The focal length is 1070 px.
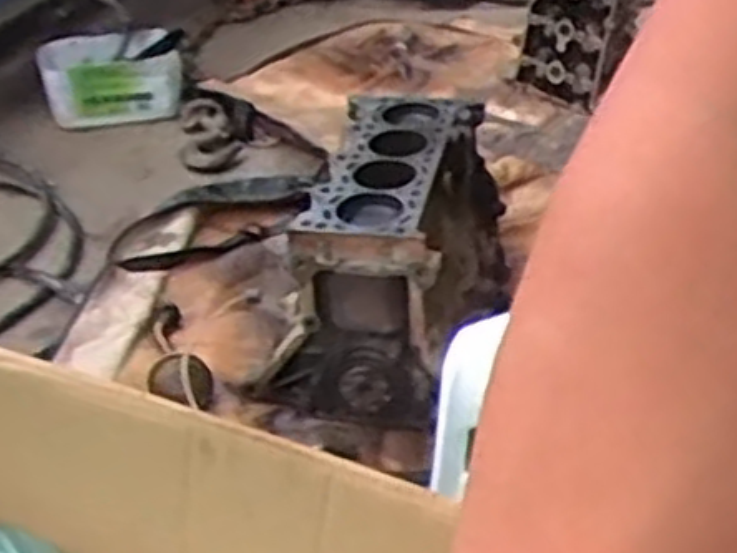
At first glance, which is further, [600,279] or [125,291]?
[125,291]

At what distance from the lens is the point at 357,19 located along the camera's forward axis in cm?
217.3

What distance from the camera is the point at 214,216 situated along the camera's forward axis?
149.9cm

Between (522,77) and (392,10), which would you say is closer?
(522,77)

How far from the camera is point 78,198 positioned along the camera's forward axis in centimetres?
161.7

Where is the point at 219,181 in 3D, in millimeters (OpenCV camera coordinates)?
(-221, -141, 1610)

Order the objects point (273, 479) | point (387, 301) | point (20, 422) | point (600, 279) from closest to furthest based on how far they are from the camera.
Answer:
point (600, 279) < point (273, 479) < point (20, 422) < point (387, 301)

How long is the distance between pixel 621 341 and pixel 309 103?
164.9 centimetres

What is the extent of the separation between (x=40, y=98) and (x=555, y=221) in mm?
1674

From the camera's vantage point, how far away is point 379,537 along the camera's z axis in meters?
0.664

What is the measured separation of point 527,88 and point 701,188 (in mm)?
1641

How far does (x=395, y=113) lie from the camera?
1.287 metres

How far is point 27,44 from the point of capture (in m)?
1.985

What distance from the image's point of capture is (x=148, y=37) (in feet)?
6.128

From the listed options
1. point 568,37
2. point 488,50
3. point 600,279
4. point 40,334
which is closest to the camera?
point 600,279

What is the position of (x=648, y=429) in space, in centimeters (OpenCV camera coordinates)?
(7.1, 3.9, 26.9)

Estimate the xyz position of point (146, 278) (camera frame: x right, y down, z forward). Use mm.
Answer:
(-280, 2, 1376)

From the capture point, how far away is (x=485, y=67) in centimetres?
197.4

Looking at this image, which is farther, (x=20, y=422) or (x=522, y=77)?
(x=522, y=77)

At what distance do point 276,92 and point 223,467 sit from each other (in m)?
1.295

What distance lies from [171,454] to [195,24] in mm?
1504

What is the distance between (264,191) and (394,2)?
2.618ft

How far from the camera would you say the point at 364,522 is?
0.665 metres
